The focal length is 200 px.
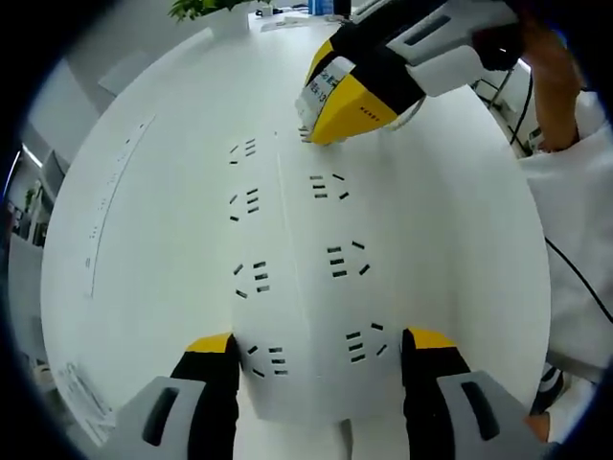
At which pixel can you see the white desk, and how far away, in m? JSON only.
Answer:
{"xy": [144, 287], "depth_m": 0.127}

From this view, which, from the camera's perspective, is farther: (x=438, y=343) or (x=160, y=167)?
(x=160, y=167)

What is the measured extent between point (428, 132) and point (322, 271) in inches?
7.42

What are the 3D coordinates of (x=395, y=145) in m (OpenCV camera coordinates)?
(0.074, -0.085, 0.162)

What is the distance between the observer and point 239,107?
18.8 centimetres

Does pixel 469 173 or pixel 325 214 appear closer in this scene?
pixel 325 214

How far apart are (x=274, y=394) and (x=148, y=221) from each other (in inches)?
7.17

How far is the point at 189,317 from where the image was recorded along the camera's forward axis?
12.0 centimetres

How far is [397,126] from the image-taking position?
0.167 m

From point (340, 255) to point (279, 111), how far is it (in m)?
0.169

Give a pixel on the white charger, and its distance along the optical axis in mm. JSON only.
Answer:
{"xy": [319, 90], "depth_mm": 94}

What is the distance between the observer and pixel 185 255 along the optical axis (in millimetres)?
135

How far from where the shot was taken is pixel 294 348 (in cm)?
8.4

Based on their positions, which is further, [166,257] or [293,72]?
[293,72]

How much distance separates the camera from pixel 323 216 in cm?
11.4

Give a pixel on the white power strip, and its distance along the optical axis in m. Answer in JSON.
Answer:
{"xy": [297, 278], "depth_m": 0.095}

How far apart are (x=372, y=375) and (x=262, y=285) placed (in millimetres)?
72

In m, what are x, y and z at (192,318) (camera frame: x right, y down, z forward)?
(-0.090, 0.059, 0.120)

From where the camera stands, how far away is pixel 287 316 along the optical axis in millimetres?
90

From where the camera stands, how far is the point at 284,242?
0.102 meters
